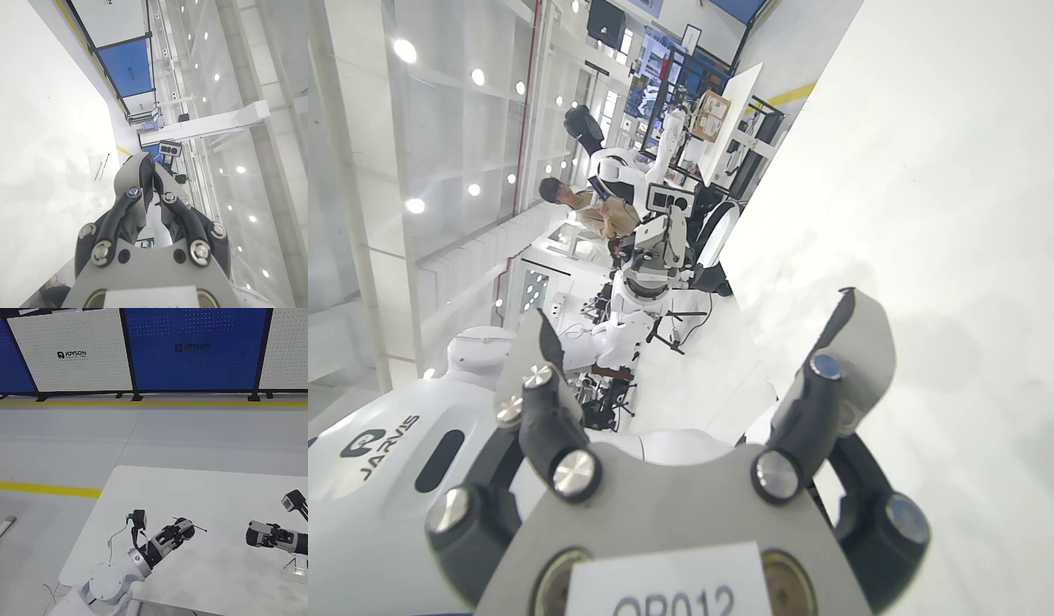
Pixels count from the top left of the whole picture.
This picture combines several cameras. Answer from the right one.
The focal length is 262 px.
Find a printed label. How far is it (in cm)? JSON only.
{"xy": [670, 582], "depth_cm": 4.4}
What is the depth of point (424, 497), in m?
0.281
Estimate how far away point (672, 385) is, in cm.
254.5
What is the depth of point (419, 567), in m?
0.251
